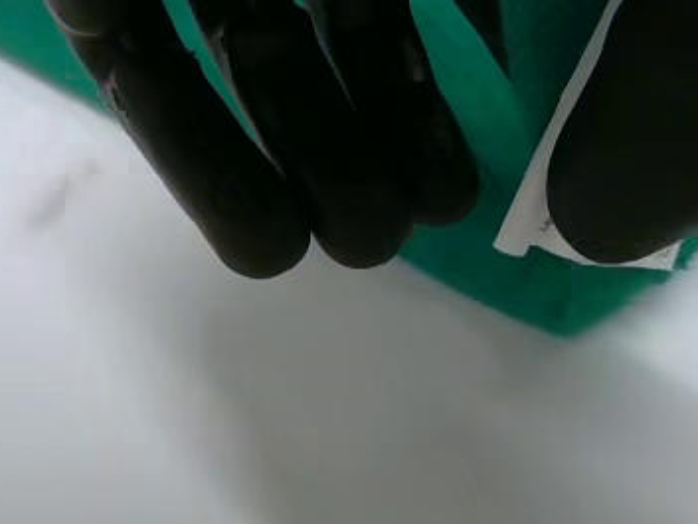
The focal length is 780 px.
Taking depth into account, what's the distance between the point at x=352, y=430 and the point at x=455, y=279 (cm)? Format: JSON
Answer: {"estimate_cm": 4.6}
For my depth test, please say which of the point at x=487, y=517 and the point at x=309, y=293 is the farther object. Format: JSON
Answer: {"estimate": "point at x=309, y=293"}
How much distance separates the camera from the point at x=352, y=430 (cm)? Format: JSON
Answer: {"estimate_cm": 18.9}
